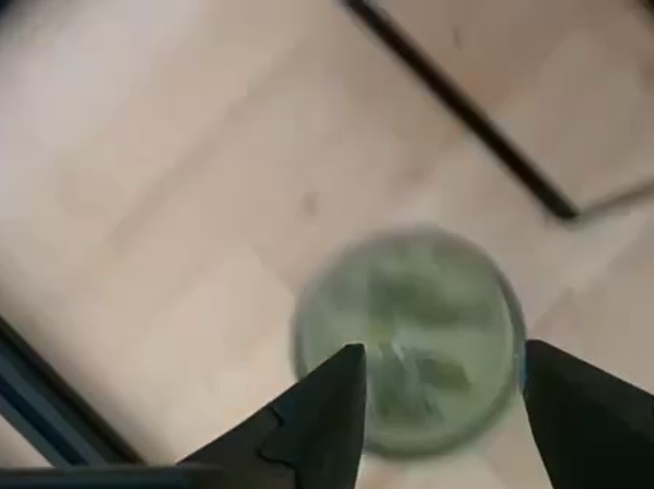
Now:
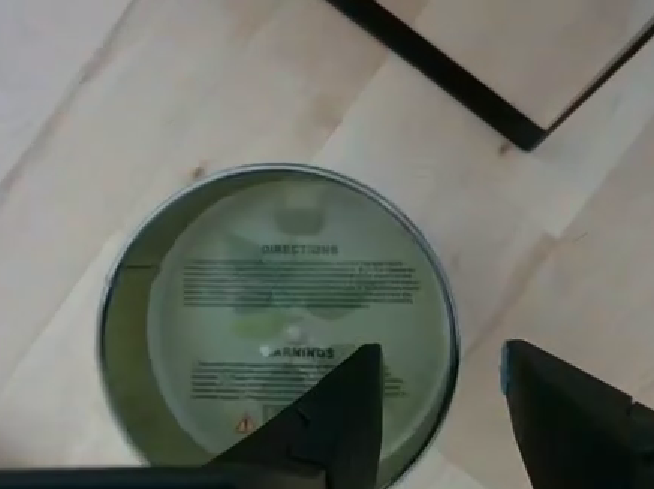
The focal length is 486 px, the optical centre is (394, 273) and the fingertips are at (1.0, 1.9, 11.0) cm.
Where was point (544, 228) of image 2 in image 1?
[567, 285]
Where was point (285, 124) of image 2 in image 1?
[380, 176]
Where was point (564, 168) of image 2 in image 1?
[588, 242]
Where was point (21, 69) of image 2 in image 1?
[174, 107]
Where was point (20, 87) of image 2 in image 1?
[170, 121]
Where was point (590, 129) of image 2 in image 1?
[612, 216]
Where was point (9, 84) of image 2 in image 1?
[162, 117]
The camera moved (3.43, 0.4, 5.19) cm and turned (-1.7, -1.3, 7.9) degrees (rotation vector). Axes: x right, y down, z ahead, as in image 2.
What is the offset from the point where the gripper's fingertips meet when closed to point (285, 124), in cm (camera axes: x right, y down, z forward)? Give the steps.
In image 1: (380, 176)
Lens distortion: small
With the camera's turn undone = (380, 176) rotated by (1.7, 1.3, -7.9) degrees = (377, 163)
Parallax in x = 377 - 285 = 92 px
Pixels from centre = 377 - 394 = -17 px
Depth = (focal length * move right - pixels from centre * move ahead) / parallax = (486 * 3.43 - (-17) * 5.19) / 92 = (1666.98 - (-88.23)) / 92 = 1755.21 / 92 = 19.1 cm
Right of the camera = (x - centre x) * depth / focal length = (285 - 394) * 19.1 / 486 = -4.3 cm
Down from the camera = (y - centre y) * depth / focal length = (124 - 273) * 19.1 / 486 = -5.9 cm
Offset = (right, down, depth) - fingertips = (-4.3, -5.9, 19.1) - (1.0, 1.9, 11.0) = (-5.3, -7.8, 8.1) cm
Between the fingers? no
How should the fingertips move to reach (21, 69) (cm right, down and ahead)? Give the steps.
In image 1: (174, 107)
Lens distortion: small
With the camera's turn undone = (174, 107) rotated by (1.7, 1.3, -7.9) degrees = (163, 124)
Parallax in x = 163 - 21 = 142 px
Pixels from centre = 163 - 394 = -231 px
Depth = (focal length * move right - pixels from centre * move ahead) / parallax = (486 * 3.43 - (-231) * 5.19) / 142 = (1666.98 - (-1198.89)) / 142 = 2865.87 / 142 = 20.2 cm
Right of the camera ≈ -15.7 cm
Down from the camera ≈ -8.6 cm
Offset = (right, down, depth) - fingertips = (-15.7, -8.6, 20.2) - (1.0, 1.9, 11.0) = (-16.7, -10.5, 9.2) cm
Between the fingers? no
